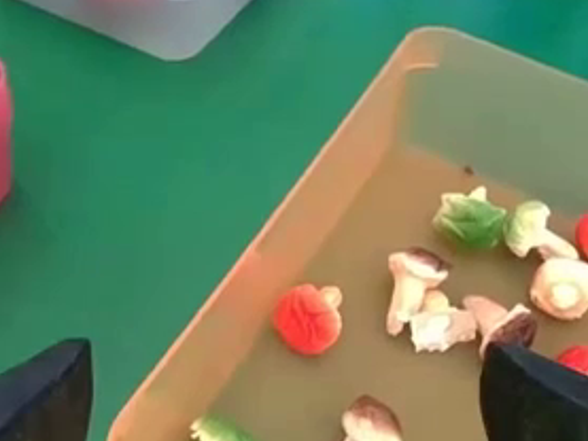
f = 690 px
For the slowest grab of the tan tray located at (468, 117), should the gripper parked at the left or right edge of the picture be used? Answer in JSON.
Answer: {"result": "left"}
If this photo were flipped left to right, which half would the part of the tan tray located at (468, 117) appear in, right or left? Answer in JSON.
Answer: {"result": "left"}
